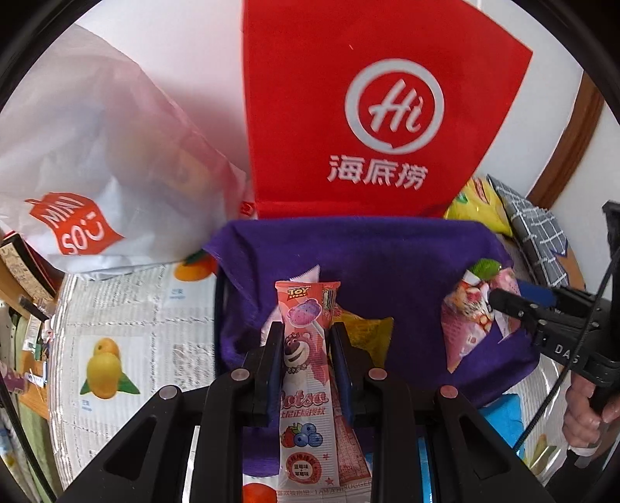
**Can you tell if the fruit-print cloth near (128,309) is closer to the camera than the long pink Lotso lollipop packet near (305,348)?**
no

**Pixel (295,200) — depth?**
22.0 cm

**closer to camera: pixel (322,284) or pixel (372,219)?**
pixel (322,284)

